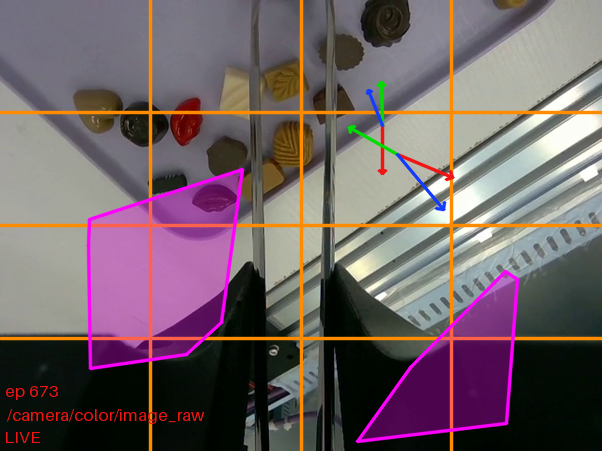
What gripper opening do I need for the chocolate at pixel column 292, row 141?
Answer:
about 2.6 centimeters
